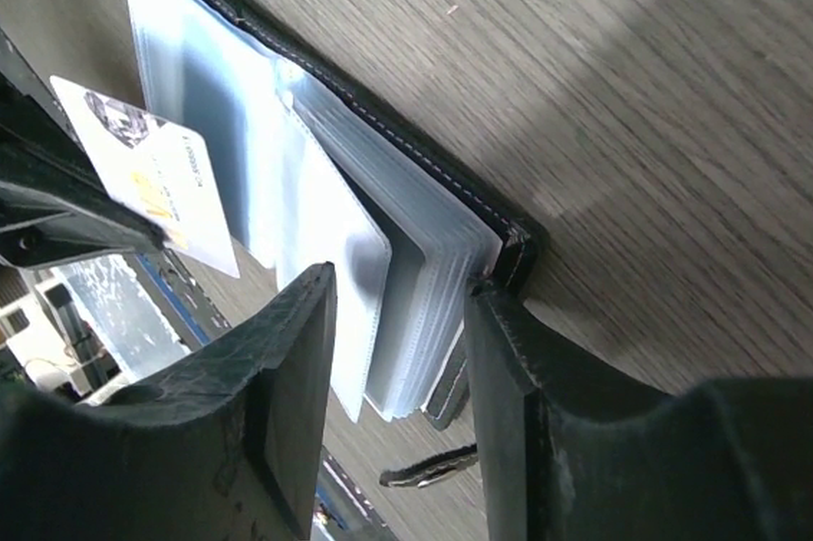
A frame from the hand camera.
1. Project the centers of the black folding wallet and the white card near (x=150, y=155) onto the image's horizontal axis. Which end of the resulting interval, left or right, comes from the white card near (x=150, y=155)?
Left.
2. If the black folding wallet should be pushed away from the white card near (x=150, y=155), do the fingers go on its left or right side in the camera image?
Left.
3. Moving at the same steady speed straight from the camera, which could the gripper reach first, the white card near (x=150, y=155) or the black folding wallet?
The black folding wallet.
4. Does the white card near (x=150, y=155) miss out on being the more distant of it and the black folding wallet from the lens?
No.
